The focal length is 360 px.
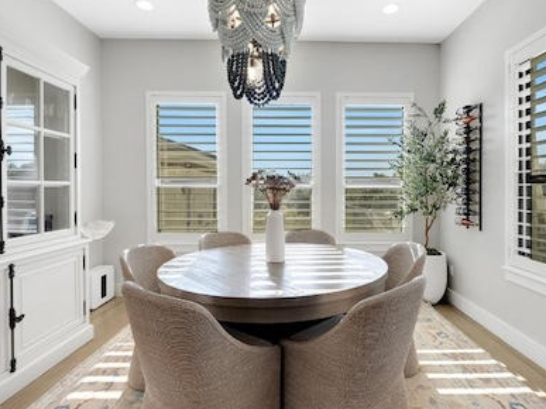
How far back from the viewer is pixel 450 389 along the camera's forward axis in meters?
2.13

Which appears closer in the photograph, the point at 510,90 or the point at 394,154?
the point at 510,90

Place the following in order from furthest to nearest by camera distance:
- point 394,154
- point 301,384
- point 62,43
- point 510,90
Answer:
1. point 394,154
2. point 62,43
3. point 510,90
4. point 301,384

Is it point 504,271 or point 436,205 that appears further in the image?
point 436,205

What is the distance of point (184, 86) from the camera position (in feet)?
13.2

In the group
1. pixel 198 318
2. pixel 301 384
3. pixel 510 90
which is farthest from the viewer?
pixel 510 90

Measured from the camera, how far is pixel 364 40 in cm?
389

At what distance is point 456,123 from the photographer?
3504 mm

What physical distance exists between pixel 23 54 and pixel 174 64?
177 centimetres

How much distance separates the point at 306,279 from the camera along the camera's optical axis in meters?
1.73

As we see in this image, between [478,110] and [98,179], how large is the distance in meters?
3.92

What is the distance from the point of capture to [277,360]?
1.66 metres

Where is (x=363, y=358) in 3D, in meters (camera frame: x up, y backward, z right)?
(-0.59, -1.38, 0.35)

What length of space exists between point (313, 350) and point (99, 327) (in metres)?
2.47

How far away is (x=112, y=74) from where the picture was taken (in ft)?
13.3

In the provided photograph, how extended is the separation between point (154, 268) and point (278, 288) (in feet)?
3.48

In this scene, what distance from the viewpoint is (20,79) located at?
2.46 m

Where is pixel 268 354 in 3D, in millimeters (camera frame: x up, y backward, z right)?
(-656, -1601, -10)

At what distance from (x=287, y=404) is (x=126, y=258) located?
112 cm

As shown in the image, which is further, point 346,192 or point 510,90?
point 346,192

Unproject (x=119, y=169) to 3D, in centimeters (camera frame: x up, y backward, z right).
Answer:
(39, -410, -168)

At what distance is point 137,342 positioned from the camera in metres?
1.39

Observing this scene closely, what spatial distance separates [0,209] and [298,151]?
2689mm
